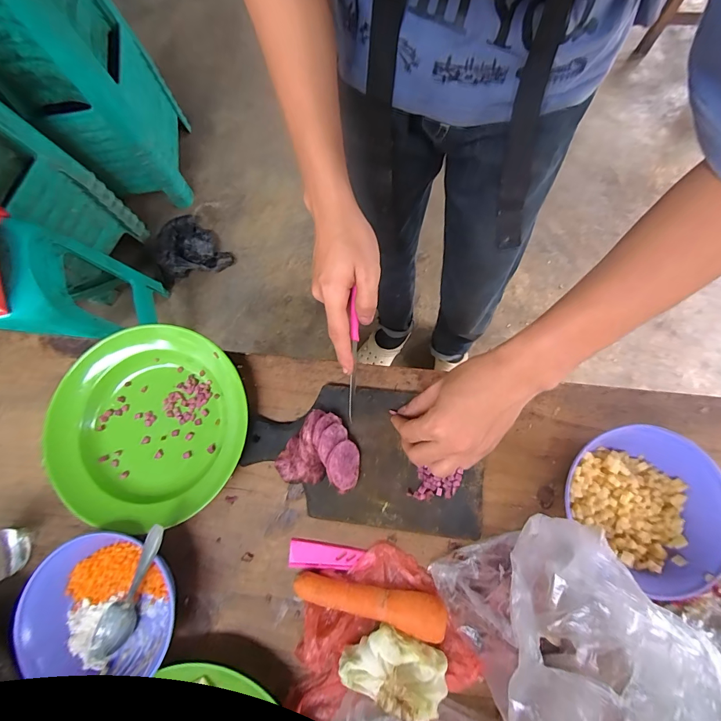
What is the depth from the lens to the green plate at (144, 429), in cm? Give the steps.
Edge pixels: (144, 325), (144, 534)
Real size across the view ≈ 22.7 cm
Size in pixels = 534 − 325 = 209 px
Focal length ≈ 360 px
Depth = focal length × real size / size in pixels = 360 × 22.7 / 209 = 39.1 cm
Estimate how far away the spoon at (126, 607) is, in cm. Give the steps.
Edge pixels: (164, 529), (90, 659)
Real size across the view ≈ 14.6 cm
Size in pixels = √((164 − 90)² + (659 − 529)²) = 150 px
Depth = focal length × real size / size in pixels = 360 × 14.6 / 150 = 35.0 cm
